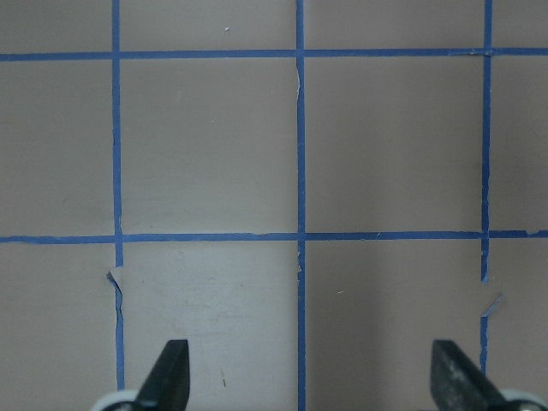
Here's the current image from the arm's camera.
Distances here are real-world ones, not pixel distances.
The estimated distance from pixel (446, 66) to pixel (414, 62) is 0.042 meters.
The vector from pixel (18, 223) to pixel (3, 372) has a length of 0.202 meters.
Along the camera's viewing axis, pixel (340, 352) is 0.526 meters out.
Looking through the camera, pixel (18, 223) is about 0.522 meters away.
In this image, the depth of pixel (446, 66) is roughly 0.515 meters.
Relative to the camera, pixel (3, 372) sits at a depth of 0.528 meters.
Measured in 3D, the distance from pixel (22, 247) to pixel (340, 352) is 0.444 meters.
